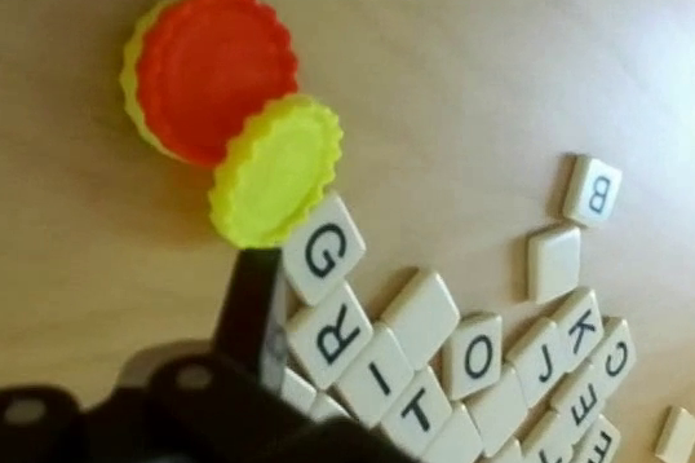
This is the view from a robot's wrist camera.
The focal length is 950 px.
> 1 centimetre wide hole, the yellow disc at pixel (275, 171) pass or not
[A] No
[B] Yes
A
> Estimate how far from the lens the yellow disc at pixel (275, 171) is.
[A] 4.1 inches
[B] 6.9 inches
B
